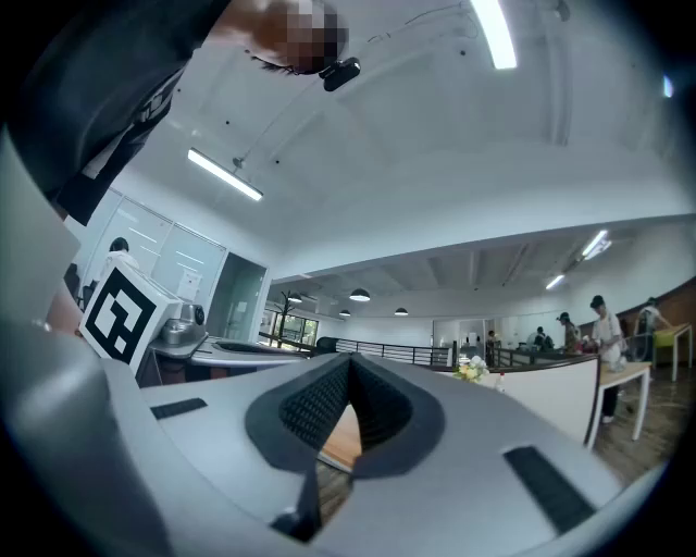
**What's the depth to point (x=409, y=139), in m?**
1.839

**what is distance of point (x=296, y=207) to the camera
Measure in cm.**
323.1

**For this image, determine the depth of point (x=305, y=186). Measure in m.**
2.767

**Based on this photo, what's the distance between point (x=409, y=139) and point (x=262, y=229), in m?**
3.230

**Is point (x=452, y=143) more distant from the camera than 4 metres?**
No

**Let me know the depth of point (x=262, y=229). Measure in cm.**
328.3

